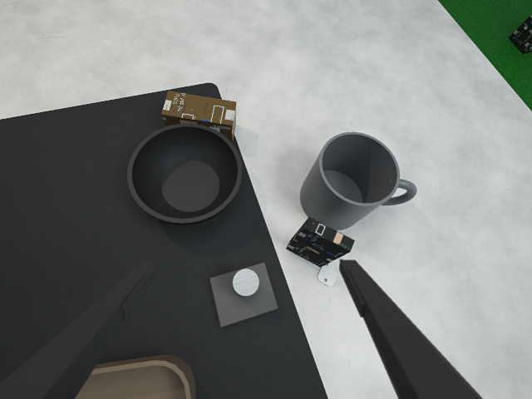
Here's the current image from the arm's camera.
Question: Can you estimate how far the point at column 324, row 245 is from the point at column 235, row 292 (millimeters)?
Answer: 100 mm

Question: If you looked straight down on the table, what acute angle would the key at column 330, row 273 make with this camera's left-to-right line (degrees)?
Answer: 62°

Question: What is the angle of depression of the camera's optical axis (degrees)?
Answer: 67°

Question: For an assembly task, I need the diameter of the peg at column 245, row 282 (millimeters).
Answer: 26 mm

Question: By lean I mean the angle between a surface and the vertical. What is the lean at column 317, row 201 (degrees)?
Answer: 0°

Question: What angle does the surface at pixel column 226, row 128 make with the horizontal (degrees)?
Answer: 89°

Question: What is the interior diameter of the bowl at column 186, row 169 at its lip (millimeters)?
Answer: 112 mm

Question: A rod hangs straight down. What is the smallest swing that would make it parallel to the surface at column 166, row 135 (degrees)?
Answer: 10°

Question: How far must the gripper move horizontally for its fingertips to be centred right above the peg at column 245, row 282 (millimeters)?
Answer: 10 mm

